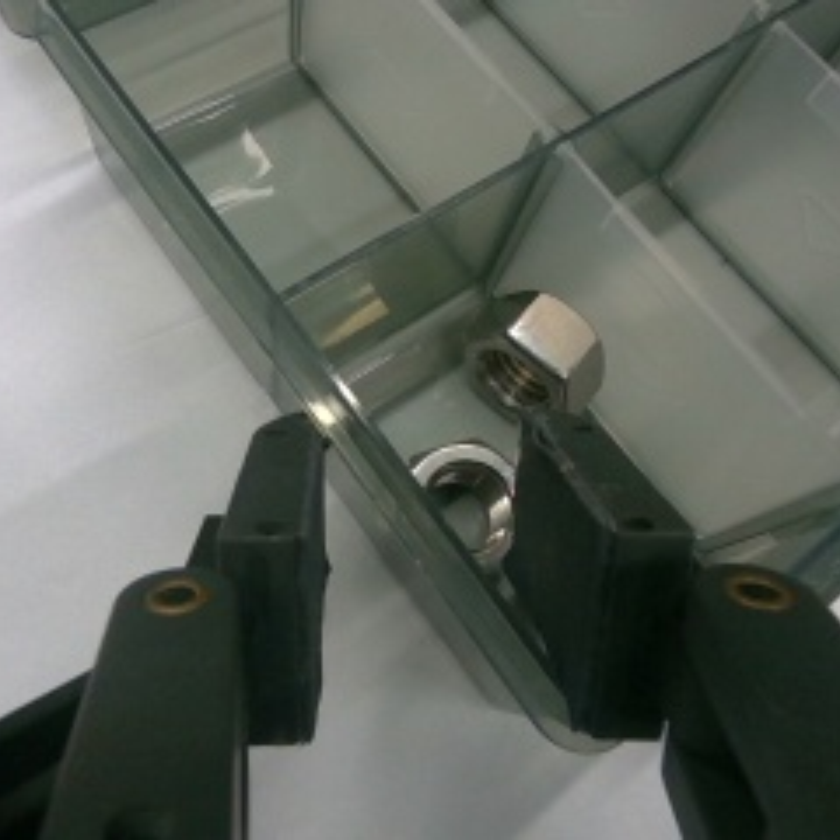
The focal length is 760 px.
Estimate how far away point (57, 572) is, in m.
0.121
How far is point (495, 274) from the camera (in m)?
0.139
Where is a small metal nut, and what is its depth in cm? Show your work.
Position in the image: (537, 362)
Edges: (467, 356), (599, 348)
Size in the image = √((599 - 467)² + (356 - 348)²) = 132 px
True size ≈ 2.2 cm
Distance = focal length × true size / size in the image = 760 × 2.2 / 132 = 12.7 cm
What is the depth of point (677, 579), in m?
0.063
